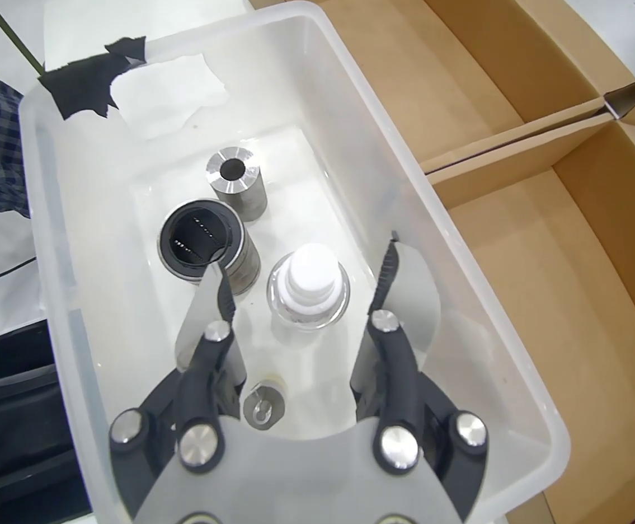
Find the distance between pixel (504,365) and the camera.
Around 12.4 cm
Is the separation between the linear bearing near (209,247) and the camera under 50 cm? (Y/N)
Y
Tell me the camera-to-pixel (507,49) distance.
Around 25.2 cm
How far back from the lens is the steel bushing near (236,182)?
Around 18.3 cm
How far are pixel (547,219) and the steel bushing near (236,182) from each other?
Around 27.6 cm
